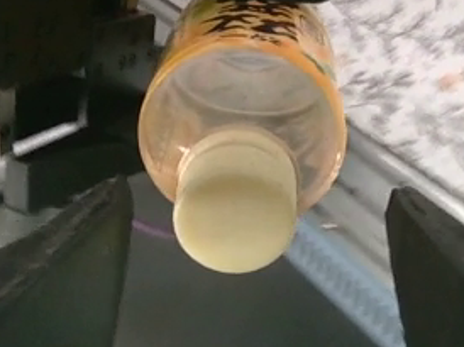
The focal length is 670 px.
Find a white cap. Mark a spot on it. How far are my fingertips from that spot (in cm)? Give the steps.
Where the fingertips would meet: at (257, 196), depth ≈ 14.9 cm
White cap: at (234, 214), depth ≈ 15.8 cm
Forward = object depth − fingertip depth = 15.8 − 14.9 = 0.9 cm
Right of the fingertips ≈ -0.6 cm
Down from the fingertips ≈ 0.5 cm
Straight-line distance = √(forward² + right² + down²) = √(0.9² + (-0.6)² + 0.5²) = 1.2 cm
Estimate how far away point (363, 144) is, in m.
0.51
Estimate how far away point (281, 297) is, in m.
0.58
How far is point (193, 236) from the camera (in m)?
0.16
